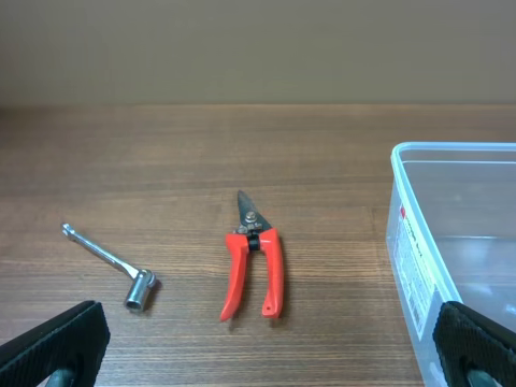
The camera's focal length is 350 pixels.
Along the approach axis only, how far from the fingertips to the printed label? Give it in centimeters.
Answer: 11.1
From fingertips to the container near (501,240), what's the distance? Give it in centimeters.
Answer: 32.6
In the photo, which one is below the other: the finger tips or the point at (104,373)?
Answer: the point at (104,373)
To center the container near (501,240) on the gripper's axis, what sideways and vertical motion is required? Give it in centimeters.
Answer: right 22.0 / down 11.5
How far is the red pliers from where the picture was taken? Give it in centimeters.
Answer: 33.9
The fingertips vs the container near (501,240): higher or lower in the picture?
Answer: lower
